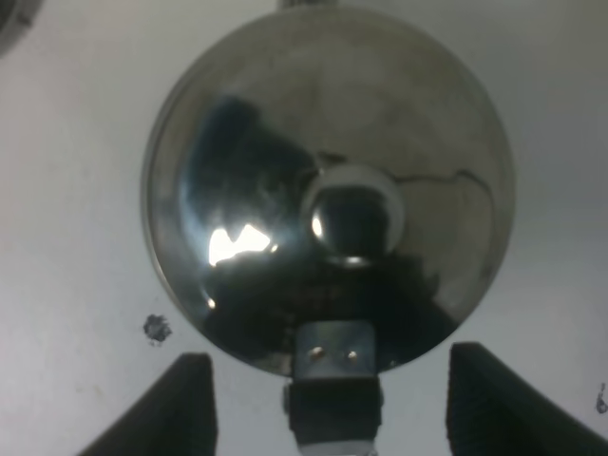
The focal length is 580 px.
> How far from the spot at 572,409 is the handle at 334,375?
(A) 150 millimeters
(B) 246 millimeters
A
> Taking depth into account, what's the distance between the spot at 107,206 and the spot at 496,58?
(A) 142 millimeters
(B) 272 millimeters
A
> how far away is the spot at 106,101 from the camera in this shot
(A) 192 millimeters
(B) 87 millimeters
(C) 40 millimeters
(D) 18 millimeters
A
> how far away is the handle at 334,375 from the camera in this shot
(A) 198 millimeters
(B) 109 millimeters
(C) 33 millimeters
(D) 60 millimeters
B
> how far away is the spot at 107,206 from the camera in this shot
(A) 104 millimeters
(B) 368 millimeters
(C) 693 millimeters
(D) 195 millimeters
D
